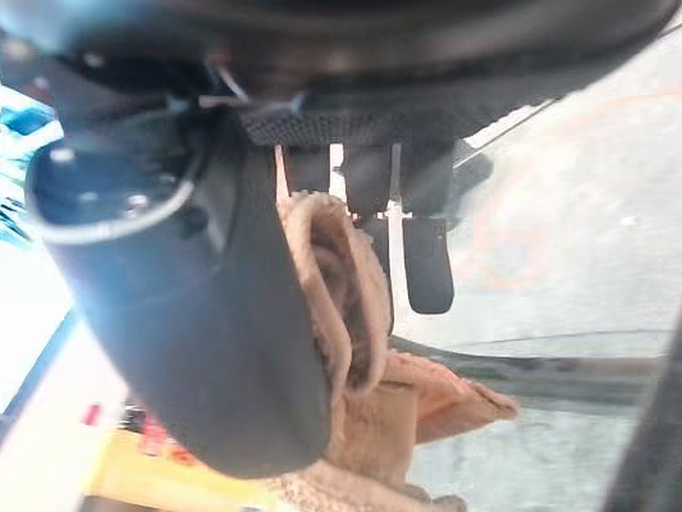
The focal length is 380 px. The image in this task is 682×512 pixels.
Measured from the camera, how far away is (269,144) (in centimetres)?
6.9

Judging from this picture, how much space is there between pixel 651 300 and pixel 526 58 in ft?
0.715

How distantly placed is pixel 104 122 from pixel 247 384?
0.160 ft

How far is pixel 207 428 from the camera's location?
0.076 meters

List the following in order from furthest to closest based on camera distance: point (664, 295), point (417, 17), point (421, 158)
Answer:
point (664, 295) > point (421, 158) > point (417, 17)

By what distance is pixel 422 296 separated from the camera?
146mm

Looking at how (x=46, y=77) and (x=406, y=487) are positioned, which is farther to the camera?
(x=406, y=487)

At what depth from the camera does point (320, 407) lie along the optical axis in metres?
0.087

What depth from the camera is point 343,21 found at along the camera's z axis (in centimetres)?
4.4

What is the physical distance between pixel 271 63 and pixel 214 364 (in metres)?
0.048

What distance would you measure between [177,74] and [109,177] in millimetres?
16

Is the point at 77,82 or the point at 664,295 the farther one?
the point at 664,295

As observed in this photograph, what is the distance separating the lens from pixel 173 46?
4.6 centimetres

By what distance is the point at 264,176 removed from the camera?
0.064 metres

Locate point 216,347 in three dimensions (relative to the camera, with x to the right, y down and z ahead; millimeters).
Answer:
(-21, 15, 64)

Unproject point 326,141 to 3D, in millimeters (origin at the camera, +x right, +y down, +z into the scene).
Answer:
(-3, -21, 70)

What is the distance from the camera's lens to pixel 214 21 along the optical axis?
4.4 centimetres

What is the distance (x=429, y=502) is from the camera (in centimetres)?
12.0

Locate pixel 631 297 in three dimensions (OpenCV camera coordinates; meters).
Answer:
(0.163, 0.023, 0.222)

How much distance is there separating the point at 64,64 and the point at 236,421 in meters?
0.066

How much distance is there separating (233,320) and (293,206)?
36 millimetres

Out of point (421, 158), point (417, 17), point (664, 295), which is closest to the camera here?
point (417, 17)

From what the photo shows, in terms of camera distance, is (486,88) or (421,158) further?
(421,158)
